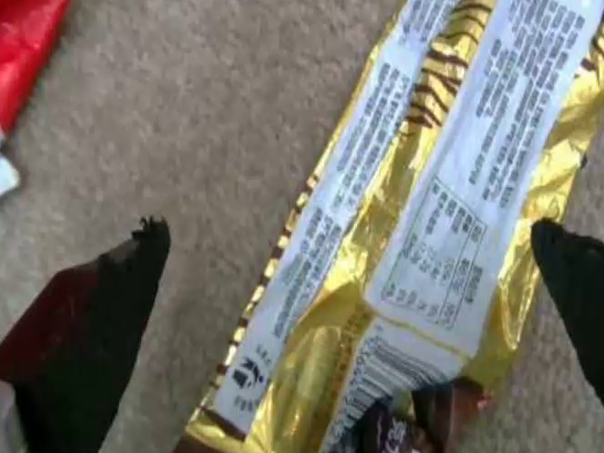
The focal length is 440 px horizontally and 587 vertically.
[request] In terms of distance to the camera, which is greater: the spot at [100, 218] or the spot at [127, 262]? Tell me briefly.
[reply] The spot at [100, 218] is more distant.
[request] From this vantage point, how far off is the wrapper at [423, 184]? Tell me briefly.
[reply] The camera is 138 millimetres from the wrapper at [423, 184].
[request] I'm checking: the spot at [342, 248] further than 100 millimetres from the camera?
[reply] yes
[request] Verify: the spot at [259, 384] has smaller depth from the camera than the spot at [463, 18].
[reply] yes
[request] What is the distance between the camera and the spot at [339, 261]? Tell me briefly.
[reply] 134 millimetres from the camera.
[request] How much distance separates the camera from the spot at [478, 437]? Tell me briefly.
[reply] It's roughly 126 millimetres from the lens.
